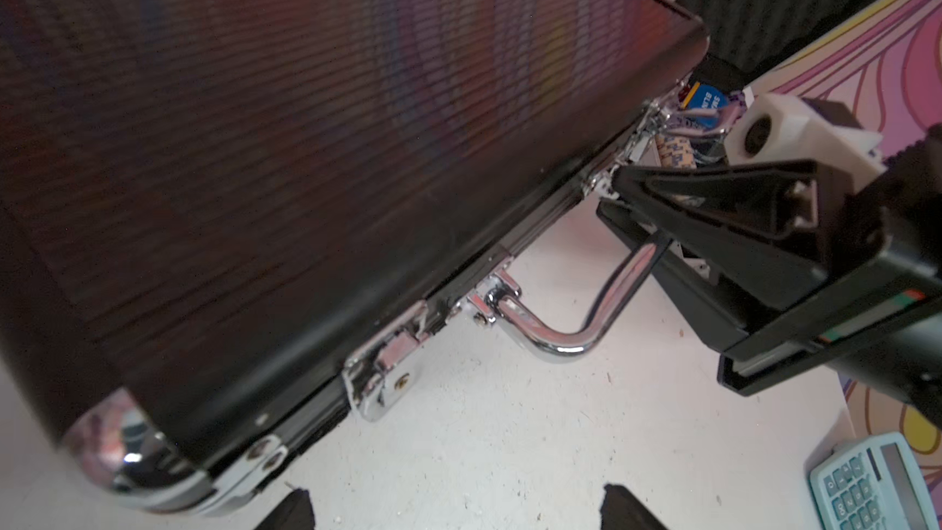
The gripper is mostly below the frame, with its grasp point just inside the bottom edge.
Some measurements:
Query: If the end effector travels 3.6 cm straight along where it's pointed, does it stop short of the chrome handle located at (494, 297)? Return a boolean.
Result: true
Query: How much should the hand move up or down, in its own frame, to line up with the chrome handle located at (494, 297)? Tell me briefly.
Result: The gripper should go 3.4 cm up.
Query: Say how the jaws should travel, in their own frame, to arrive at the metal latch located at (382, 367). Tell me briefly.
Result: You'd move 1.8 cm left, 3.0 cm up and 1.8 cm forward.
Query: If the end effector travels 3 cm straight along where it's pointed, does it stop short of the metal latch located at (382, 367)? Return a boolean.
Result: false
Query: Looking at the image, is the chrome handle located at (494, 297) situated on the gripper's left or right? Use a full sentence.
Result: Aligning the TCP with the chrome handle located at (494, 297) requires a shift to the right.
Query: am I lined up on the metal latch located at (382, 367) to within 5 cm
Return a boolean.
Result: true
